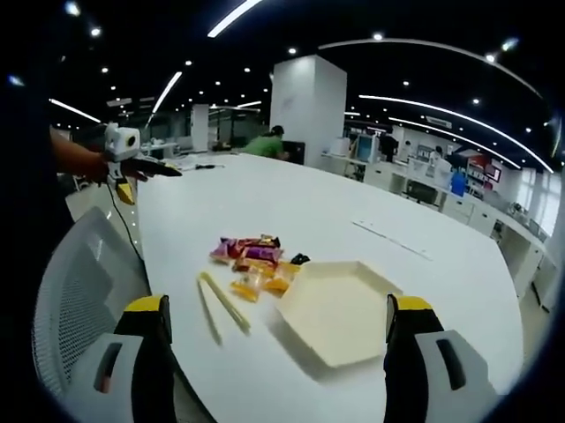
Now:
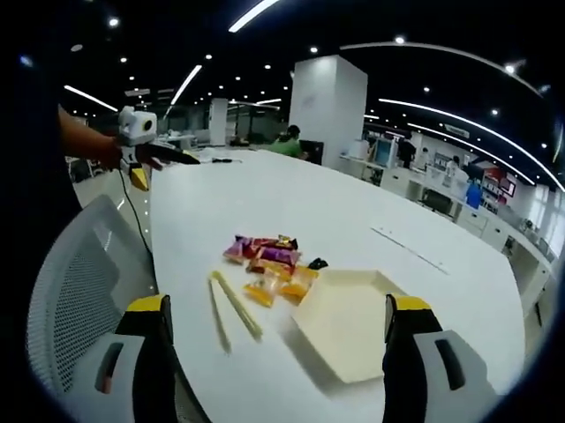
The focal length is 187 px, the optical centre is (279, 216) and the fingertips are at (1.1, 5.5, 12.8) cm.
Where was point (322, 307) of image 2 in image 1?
[305, 299]
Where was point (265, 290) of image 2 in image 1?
[250, 286]
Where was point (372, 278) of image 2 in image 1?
[354, 268]
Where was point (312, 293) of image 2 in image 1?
[294, 286]
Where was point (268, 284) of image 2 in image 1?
[253, 280]
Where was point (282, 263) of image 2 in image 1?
[265, 261]
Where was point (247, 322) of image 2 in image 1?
[235, 316]
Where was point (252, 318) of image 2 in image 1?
[239, 313]
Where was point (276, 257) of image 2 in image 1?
[260, 255]
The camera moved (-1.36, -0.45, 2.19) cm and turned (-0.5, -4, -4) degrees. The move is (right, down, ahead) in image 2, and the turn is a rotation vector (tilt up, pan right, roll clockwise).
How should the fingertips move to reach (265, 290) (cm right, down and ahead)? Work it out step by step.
Match in image 1: (250, 286)
Lens distortion: small
With the camera's turn undone = (250, 286) rotated by (0.5, 4, 4) degrees = (259, 282)
Shift in y = 282 - 290 = -8 px, too small to triangulate
Depth: about 27.3 cm
Right of the camera: about -2.2 cm
Down from the camera: about 11.5 cm
Offset = (right, down, depth) - fingertips = (-2.2, 11.5, 27.3) - (1.1, 5.5, 12.8) = (-3.3, 6.0, 14.5) cm
Is that point where the fingertips would close? no
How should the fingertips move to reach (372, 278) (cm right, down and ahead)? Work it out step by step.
Match in image 1: (354, 268)
Lens distortion: too large to triangulate
Depth: about 30.6 cm
Right of the camera: about 17.6 cm
Down from the camera: about 11.7 cm
Offset = (right, down, depth) - fingertips = (17.6, 11.7, 30.6) - (1.1, 5.5, 12.8) = (16.5, 6.2, 17.8) cm
Is that point where the fingertips would close? no
